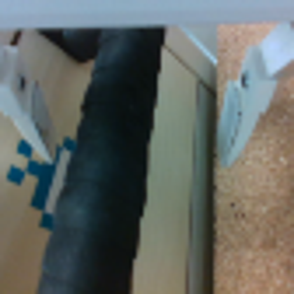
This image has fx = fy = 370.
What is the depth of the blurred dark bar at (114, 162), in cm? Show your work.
Real size ~ 2.7 cm
Endpoints: (72, 157), (145, 166)
Apparent size = sqrt((145 - 72)**2 + (166 - 157)**2) = 74 px
Depth = focal length * real size / apparent size = 370 * 2.7 / 74 = 13.5 cm
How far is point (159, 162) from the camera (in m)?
0.28
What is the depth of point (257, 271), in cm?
23.9
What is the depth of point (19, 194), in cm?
19.0
